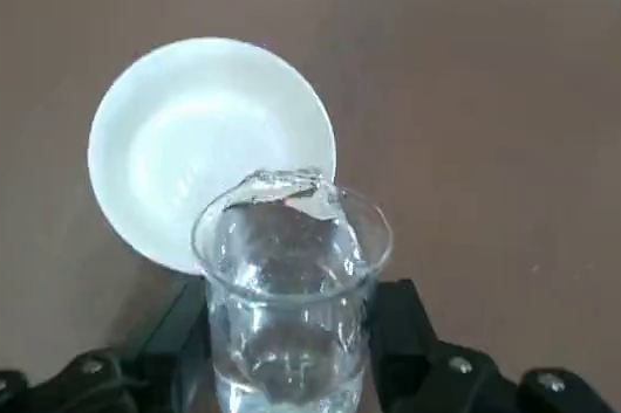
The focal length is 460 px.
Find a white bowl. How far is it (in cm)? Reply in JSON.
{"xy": [204, 112], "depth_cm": 24.9}
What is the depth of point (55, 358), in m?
0.220
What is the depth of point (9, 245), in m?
0.225
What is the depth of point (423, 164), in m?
0.307
